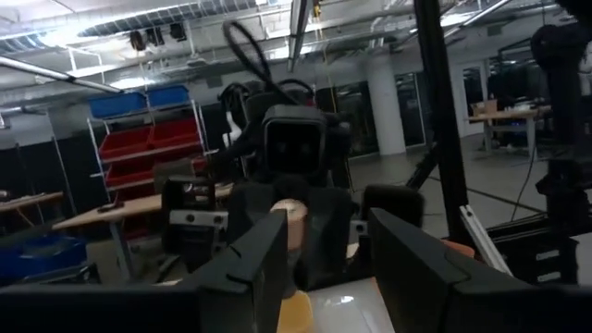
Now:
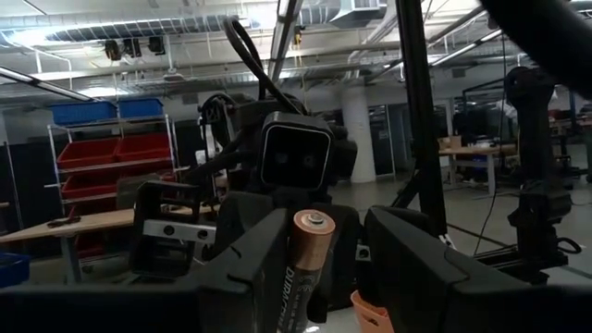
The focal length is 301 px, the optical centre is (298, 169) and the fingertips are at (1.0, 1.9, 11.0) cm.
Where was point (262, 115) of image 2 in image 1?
[266, 107]
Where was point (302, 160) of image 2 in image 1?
[301, 148]
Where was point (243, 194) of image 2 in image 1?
[248, 186]
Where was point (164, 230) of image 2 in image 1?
[186, 218]
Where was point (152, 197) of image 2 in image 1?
[174, 190]
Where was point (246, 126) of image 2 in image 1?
[256, 116]
